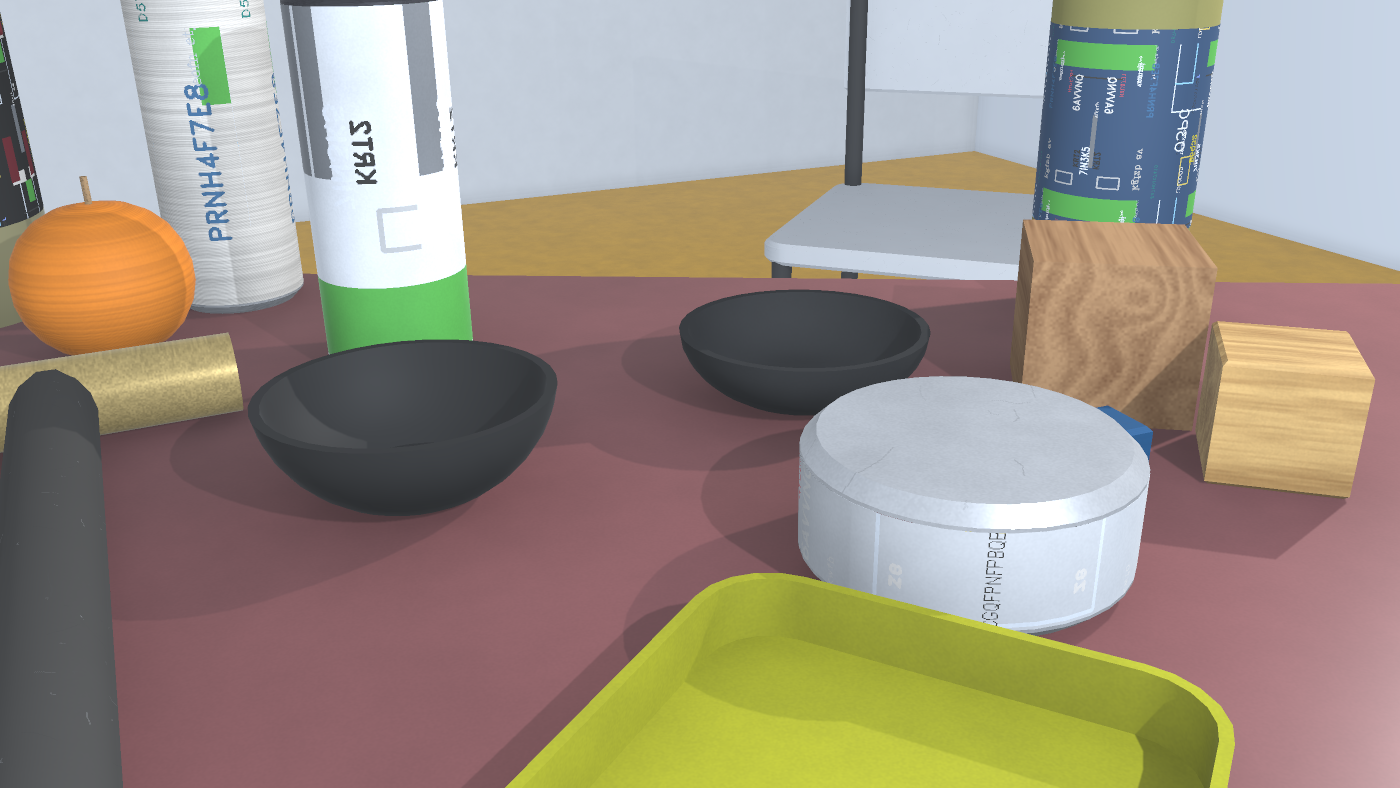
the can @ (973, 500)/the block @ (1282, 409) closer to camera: the can
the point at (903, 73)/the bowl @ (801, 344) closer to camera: the bowl @ (801, 344)
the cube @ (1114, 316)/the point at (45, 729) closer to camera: the point at (45, 729)
